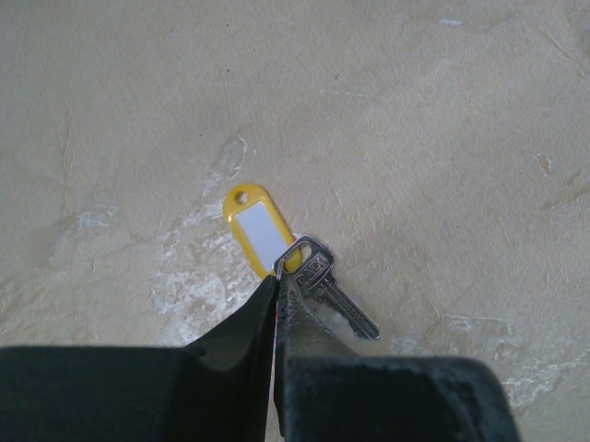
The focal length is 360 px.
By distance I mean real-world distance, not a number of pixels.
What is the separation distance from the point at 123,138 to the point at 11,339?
12.0cm

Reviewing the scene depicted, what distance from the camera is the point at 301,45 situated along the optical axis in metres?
0.169

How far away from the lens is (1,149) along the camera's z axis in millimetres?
198

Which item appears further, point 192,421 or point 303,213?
point 303,213

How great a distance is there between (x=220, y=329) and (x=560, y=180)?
0.141m

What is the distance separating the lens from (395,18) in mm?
161

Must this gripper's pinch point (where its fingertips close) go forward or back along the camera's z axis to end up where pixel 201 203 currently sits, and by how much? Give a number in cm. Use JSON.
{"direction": "forward", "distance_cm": 2.2}

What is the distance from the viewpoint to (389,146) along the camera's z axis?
0.156 meters

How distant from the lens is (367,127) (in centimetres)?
15.8

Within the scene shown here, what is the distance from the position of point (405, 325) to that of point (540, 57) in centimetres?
12.4

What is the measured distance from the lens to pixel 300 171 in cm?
16.2

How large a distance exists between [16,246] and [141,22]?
13.7 cm

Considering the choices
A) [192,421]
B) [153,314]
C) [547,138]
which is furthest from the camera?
[153,314]

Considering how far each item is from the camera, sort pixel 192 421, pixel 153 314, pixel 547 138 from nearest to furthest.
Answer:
pixel 192 421 < pixel 547 138 < pixel 153 314

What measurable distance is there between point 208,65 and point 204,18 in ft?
0.086

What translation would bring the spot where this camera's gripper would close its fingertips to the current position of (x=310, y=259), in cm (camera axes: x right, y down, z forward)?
(1.3, -1.0, 0.9)

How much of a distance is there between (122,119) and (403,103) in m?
0.140

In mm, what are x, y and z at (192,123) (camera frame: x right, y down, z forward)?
(-53, -49, 176)

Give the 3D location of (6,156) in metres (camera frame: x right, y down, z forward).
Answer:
(-0.163, -0.038, 0.197)

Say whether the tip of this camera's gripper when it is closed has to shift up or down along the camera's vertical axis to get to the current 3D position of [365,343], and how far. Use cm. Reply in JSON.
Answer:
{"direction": "down", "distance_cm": 2.5}

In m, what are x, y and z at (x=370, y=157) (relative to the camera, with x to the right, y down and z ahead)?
(0.031, -0.029, 0.157)

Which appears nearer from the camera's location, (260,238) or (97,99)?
(260,238)

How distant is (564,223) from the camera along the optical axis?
139 mm

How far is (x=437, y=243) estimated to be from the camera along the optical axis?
5.82 inches

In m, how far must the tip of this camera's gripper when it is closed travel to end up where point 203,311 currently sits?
0.043

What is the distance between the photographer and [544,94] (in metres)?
0.145

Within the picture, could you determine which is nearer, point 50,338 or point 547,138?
point 547,138
